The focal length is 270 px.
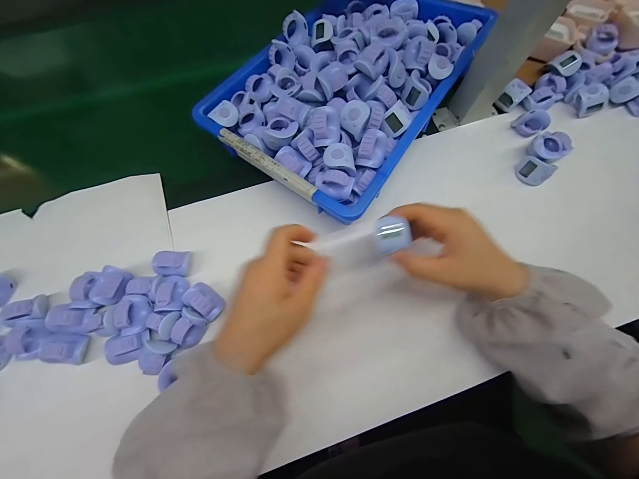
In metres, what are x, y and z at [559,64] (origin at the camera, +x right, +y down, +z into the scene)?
(0.349, -0.255, 0.398)

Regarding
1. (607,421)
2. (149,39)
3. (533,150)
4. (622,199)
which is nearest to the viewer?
(607,421)

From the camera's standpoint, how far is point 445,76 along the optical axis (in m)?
0.330

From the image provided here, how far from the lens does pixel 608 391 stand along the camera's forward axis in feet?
0.772

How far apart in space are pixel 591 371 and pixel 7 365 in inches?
22.70

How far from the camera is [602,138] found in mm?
458

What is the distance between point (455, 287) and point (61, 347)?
1.284ft

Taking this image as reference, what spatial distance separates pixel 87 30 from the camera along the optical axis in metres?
1.155

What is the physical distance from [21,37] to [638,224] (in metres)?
1.930

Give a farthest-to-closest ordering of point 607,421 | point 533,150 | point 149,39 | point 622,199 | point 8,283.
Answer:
point 149,39 → point 622,199 → point 533,150 → point 8,283 → point 607,421

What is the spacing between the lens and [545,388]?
9.86 inches

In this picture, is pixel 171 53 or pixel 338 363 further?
pixel 171 53

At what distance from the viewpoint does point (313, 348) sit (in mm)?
326

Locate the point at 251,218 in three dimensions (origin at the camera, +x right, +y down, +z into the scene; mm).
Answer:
(-120, -36, 479)

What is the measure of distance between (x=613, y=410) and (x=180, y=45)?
1.770 metres

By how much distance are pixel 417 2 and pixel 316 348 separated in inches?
20.21

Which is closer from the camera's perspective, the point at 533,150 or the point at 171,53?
the point at 533,150

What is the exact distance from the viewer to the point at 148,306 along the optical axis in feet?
0.992

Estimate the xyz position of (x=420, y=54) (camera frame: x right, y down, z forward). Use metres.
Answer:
(0.123, -0.225, 0.332)

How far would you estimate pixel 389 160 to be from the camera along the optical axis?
11.83 inches

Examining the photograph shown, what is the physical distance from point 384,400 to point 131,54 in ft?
5.620

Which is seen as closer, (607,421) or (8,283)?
(607,421)

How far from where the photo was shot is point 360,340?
0.331 m
